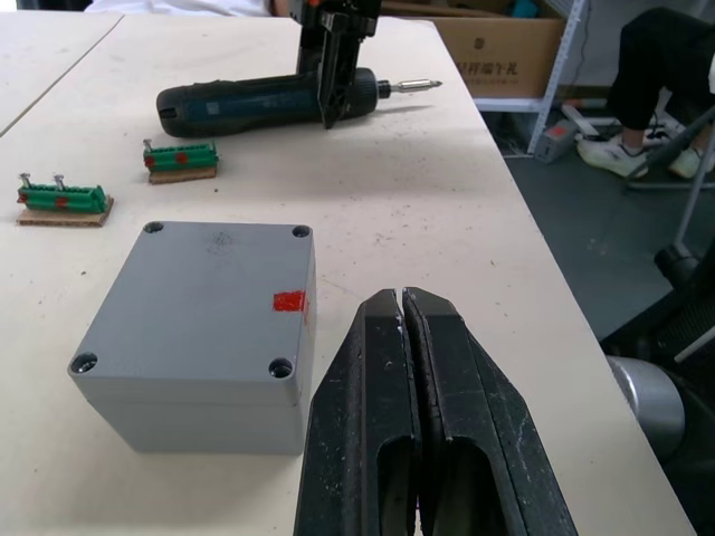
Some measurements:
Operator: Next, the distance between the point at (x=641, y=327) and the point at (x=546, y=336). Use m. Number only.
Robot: 0.434
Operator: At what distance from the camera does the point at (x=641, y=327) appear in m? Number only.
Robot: 0.556
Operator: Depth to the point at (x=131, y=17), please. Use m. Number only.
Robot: 0.535
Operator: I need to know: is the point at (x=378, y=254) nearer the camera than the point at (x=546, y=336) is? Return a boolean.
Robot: False
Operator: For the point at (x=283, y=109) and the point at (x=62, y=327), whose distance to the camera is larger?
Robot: point at (x=283, y=109)
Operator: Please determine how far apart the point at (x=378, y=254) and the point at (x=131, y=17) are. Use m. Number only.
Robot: 0.503
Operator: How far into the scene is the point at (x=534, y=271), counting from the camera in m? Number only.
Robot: 0.249
